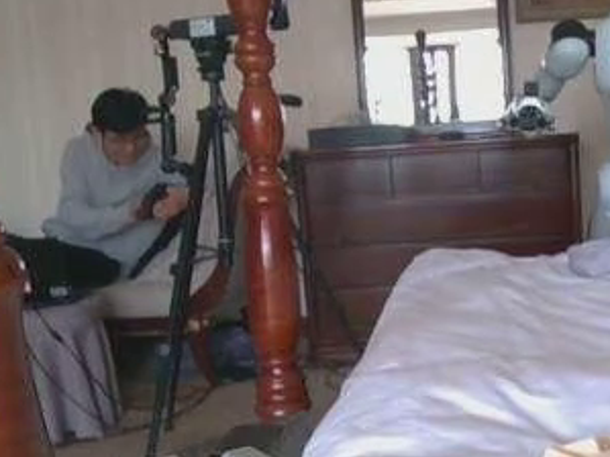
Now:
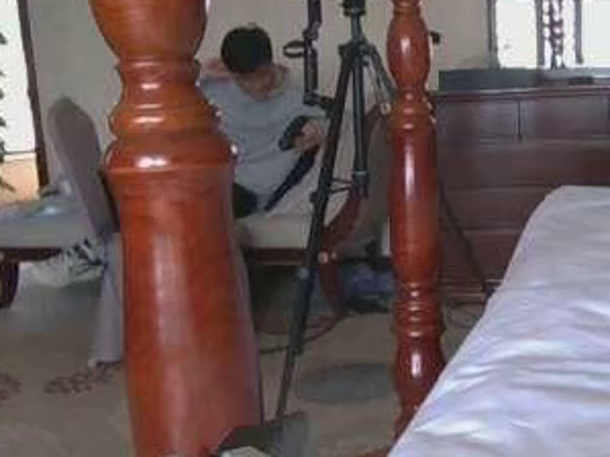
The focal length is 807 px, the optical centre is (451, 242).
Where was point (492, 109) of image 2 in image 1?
[364, 166]
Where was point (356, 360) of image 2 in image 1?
[229, 432]
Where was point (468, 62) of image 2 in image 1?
[339, 119]
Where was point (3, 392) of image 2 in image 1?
out of view
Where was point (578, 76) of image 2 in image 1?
[448, 131]
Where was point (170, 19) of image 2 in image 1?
out of view
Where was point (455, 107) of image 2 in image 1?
[327, 165]
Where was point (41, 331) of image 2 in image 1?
out of view
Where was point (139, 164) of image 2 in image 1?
out of view
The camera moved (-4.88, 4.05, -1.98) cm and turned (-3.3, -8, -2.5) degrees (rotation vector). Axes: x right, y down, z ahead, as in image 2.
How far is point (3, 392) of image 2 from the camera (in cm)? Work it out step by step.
In image 1: out of view, so can't triangulate
Depth ≈ 247.2 cm
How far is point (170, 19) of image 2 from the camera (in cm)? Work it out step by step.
In image 1: out of view, so can't triangulate
Depth ≈ 52.6 cm
